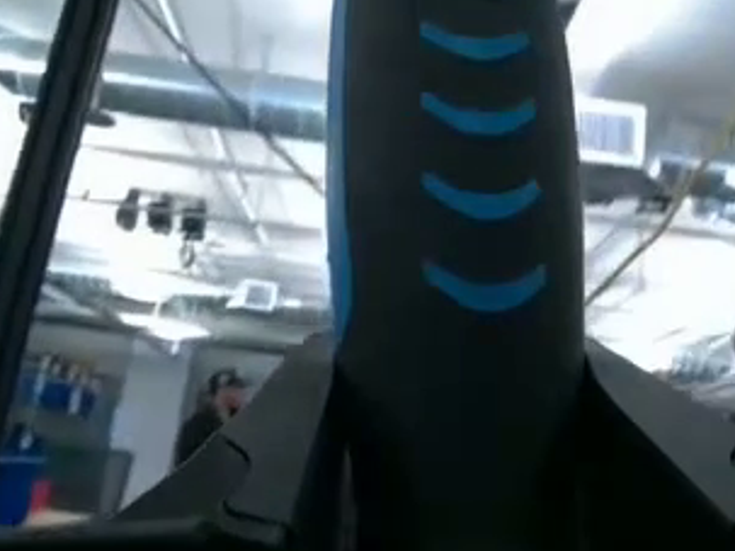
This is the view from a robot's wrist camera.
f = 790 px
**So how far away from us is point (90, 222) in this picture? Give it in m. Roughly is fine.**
4.58 meters

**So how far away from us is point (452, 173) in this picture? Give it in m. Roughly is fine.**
0.09 meters

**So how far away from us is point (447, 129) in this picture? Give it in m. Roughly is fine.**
0.09 meters

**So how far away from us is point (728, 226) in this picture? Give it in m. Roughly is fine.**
3.91 meters

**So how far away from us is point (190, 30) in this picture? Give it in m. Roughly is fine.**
3.04 meters

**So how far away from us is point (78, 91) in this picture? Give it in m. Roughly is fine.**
0.60 meters

